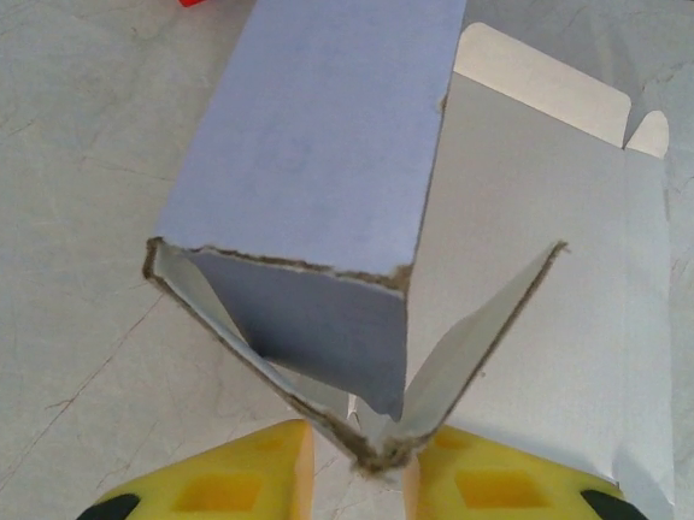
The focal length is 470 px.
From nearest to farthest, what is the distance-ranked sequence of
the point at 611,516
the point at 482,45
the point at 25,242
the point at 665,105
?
the point at 611,516
the point at 25,242
the point at 482,45
the point at 665,105

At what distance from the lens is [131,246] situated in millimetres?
181

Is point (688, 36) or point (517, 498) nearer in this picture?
point (517, 498)

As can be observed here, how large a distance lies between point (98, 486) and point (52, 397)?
0.033m

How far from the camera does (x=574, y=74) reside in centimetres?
29.4

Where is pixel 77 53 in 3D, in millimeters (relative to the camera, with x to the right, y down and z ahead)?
(-113, -86, 199)

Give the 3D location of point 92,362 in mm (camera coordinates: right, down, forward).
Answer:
(-89, 36, 165)

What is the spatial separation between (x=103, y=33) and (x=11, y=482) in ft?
0.582

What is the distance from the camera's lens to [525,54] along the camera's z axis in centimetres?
28.5

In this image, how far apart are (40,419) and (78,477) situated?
23 mm

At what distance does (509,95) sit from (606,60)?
95 millimetres

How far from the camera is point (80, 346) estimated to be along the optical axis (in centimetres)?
16.5

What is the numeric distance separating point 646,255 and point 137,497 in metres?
0.284

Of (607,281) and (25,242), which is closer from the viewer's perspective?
(25,242)

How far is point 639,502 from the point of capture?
0.211 m

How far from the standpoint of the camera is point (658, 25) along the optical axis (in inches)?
13.42

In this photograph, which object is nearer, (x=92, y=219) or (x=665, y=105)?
(x=92, y=219)

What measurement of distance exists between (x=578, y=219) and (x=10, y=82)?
272 mm

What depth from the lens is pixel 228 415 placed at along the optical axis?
0.565 ft

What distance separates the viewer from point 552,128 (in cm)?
27.3

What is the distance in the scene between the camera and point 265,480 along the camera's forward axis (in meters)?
0.067

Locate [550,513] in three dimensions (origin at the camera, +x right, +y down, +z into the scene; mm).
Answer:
(25, 32, 58)

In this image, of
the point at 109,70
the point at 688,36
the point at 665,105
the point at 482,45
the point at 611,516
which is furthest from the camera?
the point at 688,36
